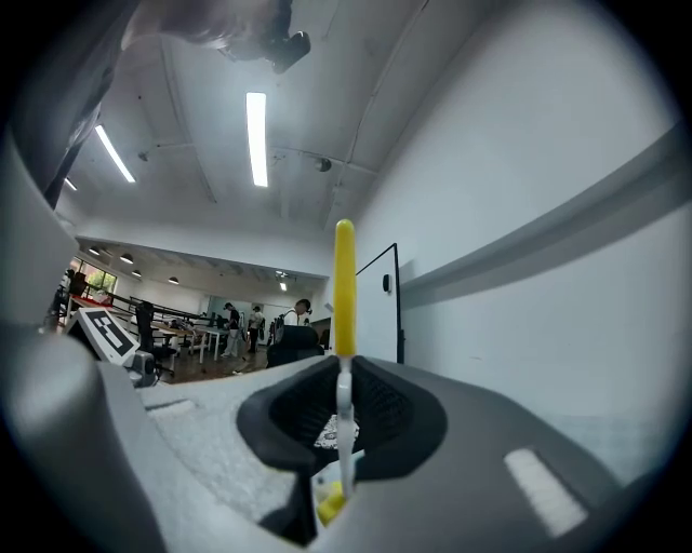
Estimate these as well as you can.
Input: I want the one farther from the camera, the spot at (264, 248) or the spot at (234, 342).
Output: The spot at (234, 342).
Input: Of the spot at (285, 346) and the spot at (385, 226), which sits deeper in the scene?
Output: The spot at (385, 226).
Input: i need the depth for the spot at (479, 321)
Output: About 0.7 m.
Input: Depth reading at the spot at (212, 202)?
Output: About 2.9 m.
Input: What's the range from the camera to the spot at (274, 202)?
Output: About 3.0 m.
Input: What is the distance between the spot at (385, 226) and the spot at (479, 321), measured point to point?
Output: About 1.3 m.
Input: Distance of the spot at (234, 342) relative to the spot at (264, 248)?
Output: About 3.5 m.
